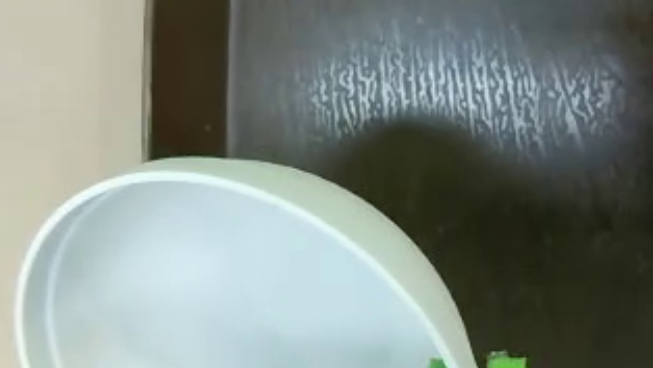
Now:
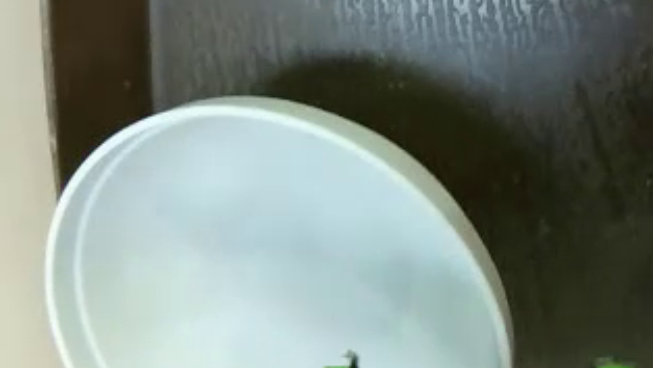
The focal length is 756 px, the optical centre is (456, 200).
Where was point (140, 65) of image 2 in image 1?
[218, 117]
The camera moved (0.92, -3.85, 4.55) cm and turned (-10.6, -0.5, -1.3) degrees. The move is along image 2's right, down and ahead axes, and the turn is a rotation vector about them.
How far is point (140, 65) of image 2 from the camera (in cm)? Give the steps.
Match in image 1: (218, 117)
Lens distortion: too large to triangulate
Depth by eye ≈ 19.4 cm
